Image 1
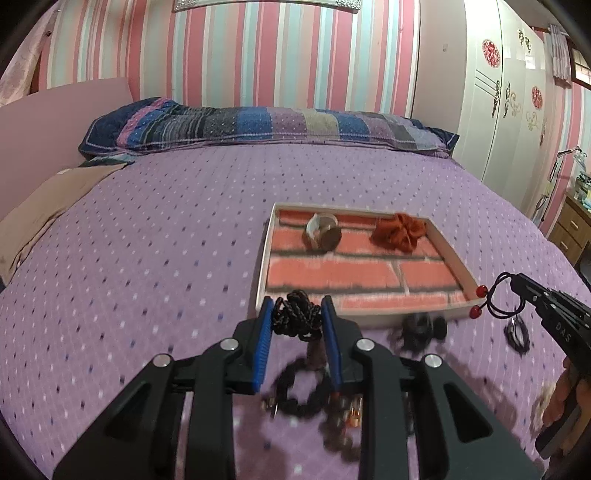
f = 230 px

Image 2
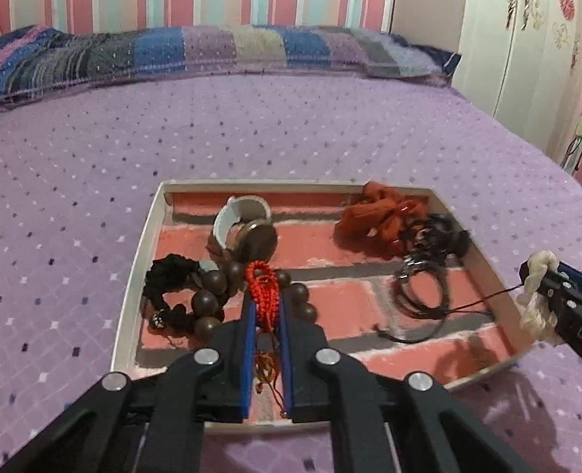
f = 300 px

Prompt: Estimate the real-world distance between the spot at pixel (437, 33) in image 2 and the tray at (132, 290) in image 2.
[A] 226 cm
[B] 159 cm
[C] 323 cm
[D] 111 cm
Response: [B]

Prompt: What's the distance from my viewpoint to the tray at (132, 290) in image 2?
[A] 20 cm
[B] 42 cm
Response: [A]

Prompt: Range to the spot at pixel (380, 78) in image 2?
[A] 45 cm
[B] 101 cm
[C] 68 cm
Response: [B]

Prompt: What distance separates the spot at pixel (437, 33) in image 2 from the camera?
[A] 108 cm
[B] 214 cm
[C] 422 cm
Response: [A]

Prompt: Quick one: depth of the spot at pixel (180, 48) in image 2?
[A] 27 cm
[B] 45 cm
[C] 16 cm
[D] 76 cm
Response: [D]

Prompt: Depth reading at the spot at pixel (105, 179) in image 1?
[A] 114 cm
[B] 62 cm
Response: [B]

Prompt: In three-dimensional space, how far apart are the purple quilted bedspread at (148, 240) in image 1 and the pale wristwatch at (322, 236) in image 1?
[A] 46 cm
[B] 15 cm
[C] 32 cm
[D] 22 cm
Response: [C]

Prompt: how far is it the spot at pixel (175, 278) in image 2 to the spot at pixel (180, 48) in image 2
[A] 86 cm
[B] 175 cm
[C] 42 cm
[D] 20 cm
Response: [A]

